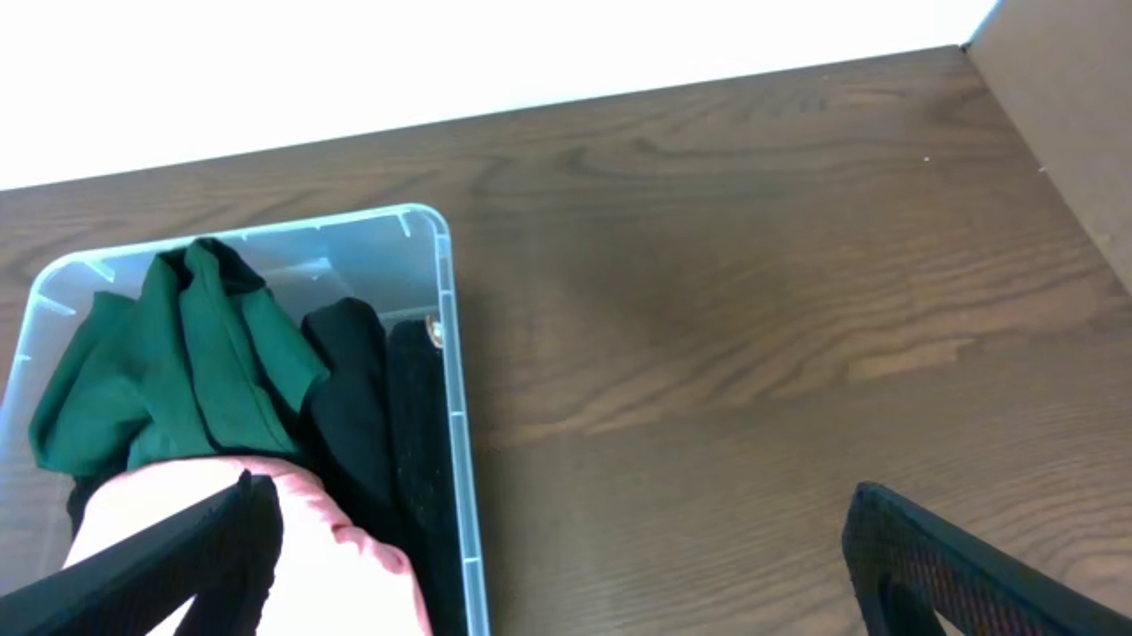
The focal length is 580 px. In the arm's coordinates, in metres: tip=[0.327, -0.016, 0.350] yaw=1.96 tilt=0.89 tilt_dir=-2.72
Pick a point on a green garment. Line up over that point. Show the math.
Green garment: at (190, 364)
Where the gripper would land: (582, 583)
Gap right in the image ≈ -0.217 m
Gap up in the image ≈ 0.106 m
Image right, in the arm's axes = (cos(yaw), sin(yaw)) = (cos(1.96), sin(1.96)) = (-0.379, 0.925)
Image up, in the arm's axes = (-sin(yaw), cos(yaw)) = (-0.925, -0.379)
Move = gap right * image right + gap up * image up = -0.217 * (-0.379, 0.925) + 0.106 * (-0.925, -0.379) = (-0.016, -0.241) m
New position = tip + move = (0.327, -0.016) + (-0.016, -0.241) = (0.311, -0.257) m
Distance to move = sqrt((-0.016)^2 + (-0.241)^2) = 0.242 m
Lined up before moving (within 0.02 m)? 0.242 >= 0.02, so no
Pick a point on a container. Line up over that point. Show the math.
Container: at (372, 255)
Where the gripper would land: (582, 583)
Gap right in the image ≈ -0.150 m
Gap up in the image ≈ 0.216 m
Image right, in the arm's axes = (cos(yaw), sin(yaw)) = (cos(1.96), sin(1.96)) = (-0.379, 0.925)
Image up, in the arm's axes = (-sin(yaw), cos(yaw)) = (-0.925, -0.379)
Move = gap right * image right + gap up * image up = -0.150 * (-0.379, 0.925) + 0.216 * (-0.925, -0.379) = (-0.143, -0.221) m
New position = tip + move = (0.327, -0.016) + (-0.143, -0.221) = (0.184, -0.237) m
Distance to move = sqrt((-0.143)^2 + (-0.221)^2) = 0.263 m
Lined up before moving (within 0.02 m)? 0.263 >= 0.02, so no
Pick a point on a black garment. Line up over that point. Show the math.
Black garment: at (418, 398)
Where the gripper would land: (582, 583)
Gap right in the image ≈ -0.100 m
Gap up in the image ≈ 0.104 m
Image right, in the arm's axes = (cos(yaw), sin(yaw)) = (cos(1.96), sin(1.96)) = (-0.379, 0.925)
Image up, in the arm's axes = (-sin(yaw), cos(yaw)) = (-0.925, -0.379)
Move = gap right * image right + gap up * image up = -0.100 * (-0.379, 0.925) + 0.104 * (-0.925, -0.379) = (-0.058, -0.132) m
New position = tip + move = (0.327, -0.016) + (-0.058, -0.132) = (0.269, -0.148) m
Distance to move = sqrt((-0.058)^2 + (-0.132)^2) = 0.144 m
Lined up before moving (within 0.02 m)? 0.144 >= 0.02, so no
